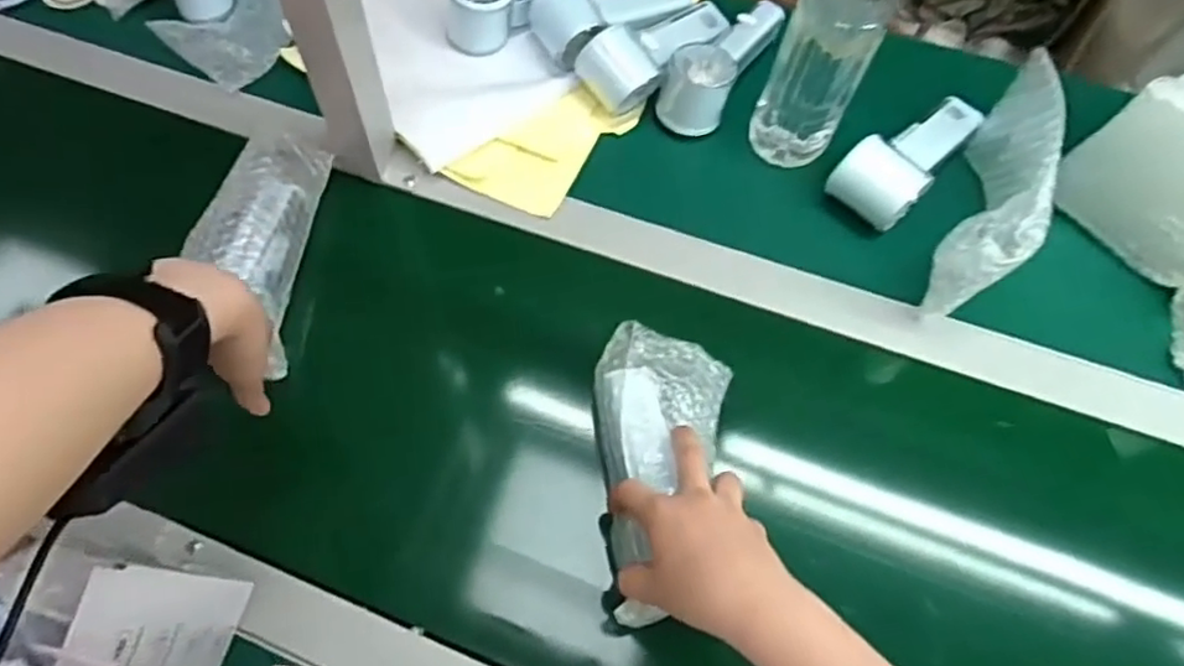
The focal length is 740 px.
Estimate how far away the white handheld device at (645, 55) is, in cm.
65.7
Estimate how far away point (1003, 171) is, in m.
0.516
